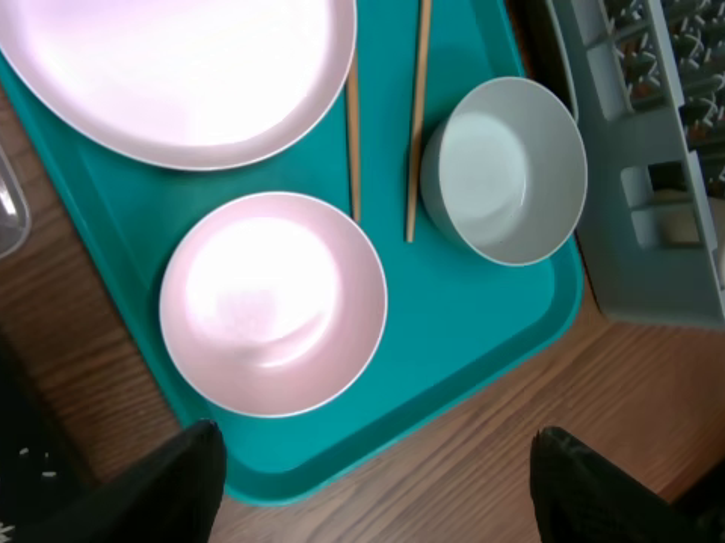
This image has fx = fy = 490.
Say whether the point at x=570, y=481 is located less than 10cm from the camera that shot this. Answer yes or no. Yes.
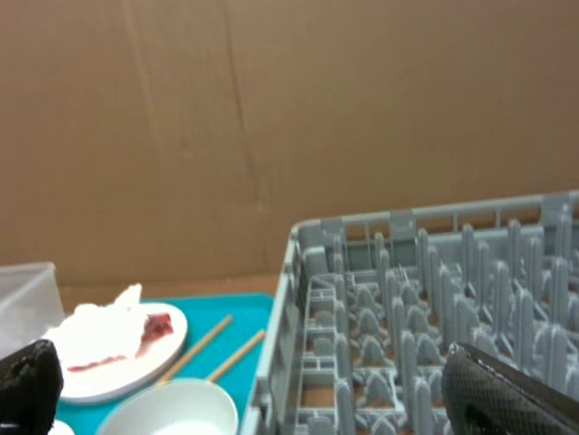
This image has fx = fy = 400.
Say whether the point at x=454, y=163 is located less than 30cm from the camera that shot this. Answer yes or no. No.
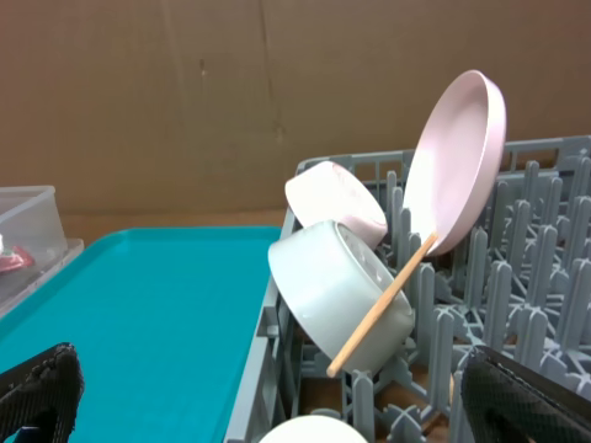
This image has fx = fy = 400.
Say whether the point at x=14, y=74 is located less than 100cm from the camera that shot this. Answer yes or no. Yes.
